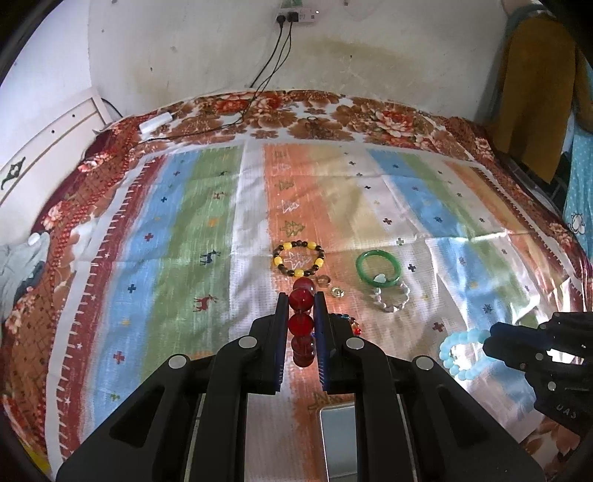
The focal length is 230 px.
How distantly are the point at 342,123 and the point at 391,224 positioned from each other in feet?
1.77

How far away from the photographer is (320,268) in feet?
1.15

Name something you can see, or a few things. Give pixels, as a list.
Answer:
- headboard (45,148)
- red bead bracelet (302,323)

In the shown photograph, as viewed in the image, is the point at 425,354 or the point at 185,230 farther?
the point at 185,230

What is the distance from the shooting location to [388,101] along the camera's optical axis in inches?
34.31

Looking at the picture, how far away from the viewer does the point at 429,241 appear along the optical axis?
1.298 feet

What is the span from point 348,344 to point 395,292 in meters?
0.28

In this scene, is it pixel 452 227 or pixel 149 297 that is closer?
pixel 149 297

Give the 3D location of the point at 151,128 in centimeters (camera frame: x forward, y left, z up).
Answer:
(66.4, 58.4, 45.4)

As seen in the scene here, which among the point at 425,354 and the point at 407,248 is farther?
the point at 407,248

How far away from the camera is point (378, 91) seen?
845 mm

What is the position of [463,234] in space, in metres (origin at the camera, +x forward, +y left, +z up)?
(0.425, -0.374, 0.024)

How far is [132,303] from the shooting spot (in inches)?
10.57

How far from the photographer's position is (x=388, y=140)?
2.423ft

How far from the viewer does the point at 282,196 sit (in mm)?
460

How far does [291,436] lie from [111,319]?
0.987ft

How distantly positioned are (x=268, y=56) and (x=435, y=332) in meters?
1.04

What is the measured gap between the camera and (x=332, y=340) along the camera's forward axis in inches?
3.22
